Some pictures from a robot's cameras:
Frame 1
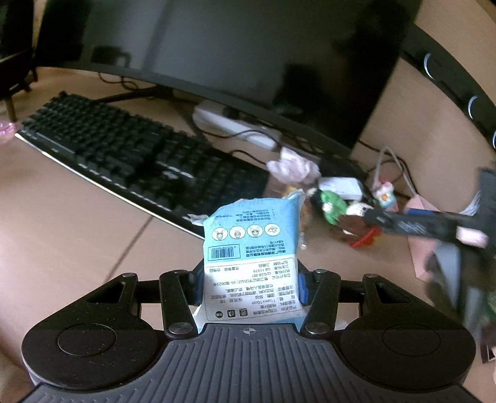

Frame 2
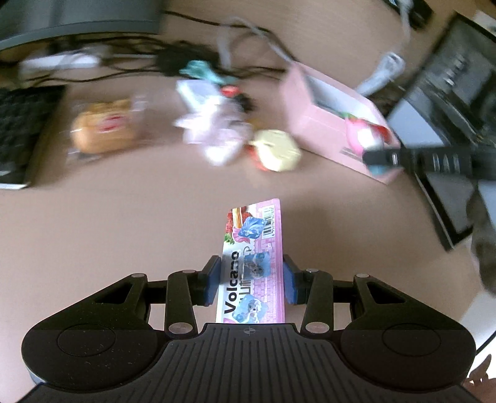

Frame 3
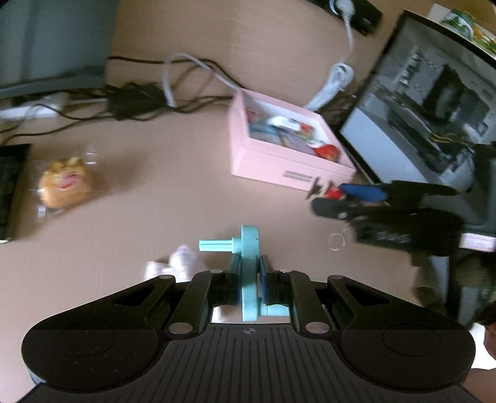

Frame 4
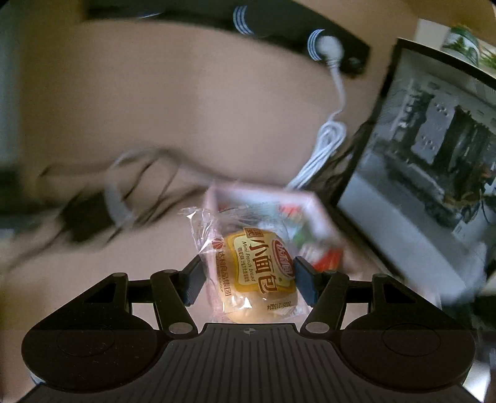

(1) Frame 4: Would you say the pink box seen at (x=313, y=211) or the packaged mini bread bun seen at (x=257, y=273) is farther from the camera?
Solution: the pink box
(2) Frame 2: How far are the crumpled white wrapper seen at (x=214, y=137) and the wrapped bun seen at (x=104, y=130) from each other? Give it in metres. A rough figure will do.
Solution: 0.11 m
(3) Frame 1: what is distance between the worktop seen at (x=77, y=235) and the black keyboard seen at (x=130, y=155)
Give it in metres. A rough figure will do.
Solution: 0.11 m
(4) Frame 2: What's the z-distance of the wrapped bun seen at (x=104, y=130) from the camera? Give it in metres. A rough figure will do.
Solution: 0.17 m
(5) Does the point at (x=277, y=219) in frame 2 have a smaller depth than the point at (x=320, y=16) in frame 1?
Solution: yes
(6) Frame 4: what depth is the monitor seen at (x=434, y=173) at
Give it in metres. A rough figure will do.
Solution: 0.29 m
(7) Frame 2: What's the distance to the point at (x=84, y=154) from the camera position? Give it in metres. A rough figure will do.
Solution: 0.18 m
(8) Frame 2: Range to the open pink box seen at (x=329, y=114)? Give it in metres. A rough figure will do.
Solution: 0.26 m
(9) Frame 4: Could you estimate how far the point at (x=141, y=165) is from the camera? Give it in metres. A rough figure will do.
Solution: 0.34 m
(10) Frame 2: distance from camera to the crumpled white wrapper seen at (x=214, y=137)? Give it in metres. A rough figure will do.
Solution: 0.23 m
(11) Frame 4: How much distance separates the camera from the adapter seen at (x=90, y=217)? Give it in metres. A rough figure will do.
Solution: 0.28 m
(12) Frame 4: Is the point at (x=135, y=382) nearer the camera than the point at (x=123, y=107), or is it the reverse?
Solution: the point at (x=135, y=382)
